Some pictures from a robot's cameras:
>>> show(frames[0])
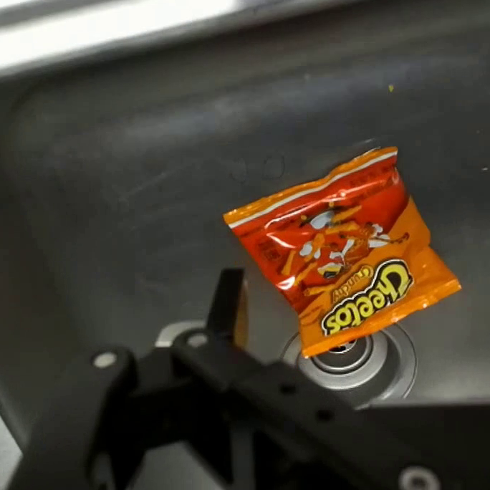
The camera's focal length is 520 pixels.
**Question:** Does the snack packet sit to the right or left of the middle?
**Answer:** Right

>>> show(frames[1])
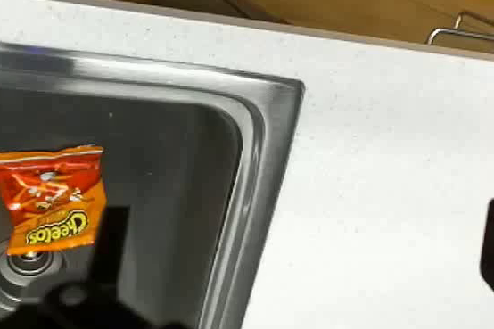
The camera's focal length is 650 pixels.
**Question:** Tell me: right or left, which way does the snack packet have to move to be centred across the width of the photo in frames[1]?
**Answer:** Right

